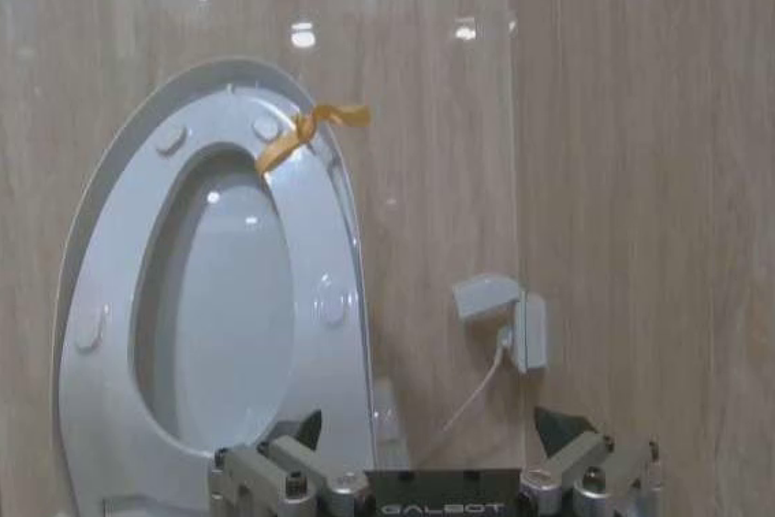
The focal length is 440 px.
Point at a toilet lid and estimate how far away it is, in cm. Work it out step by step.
Pixel: (212, 320)
Edges: (58, 300), (361, 271)
Span in the image = sqrt((361 - 58)^2 + (300 - 271)^2) = 304 px
True span ≈ 38.1 cm
Distance = focal length * true span / span in the image = 440 * 38.1 / 304 = 55.1 cm
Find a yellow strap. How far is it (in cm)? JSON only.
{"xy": [349, 115], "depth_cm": 58.3}
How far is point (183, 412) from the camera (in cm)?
55.5
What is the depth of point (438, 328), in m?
0.83
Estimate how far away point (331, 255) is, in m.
0.54
